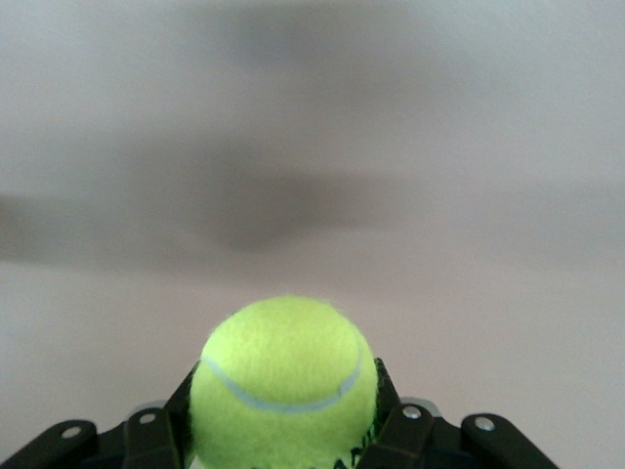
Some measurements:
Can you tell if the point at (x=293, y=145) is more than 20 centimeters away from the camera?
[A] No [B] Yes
B
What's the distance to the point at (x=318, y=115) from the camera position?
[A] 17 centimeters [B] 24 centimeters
B
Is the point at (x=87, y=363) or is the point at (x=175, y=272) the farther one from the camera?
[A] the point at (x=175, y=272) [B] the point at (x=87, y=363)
B
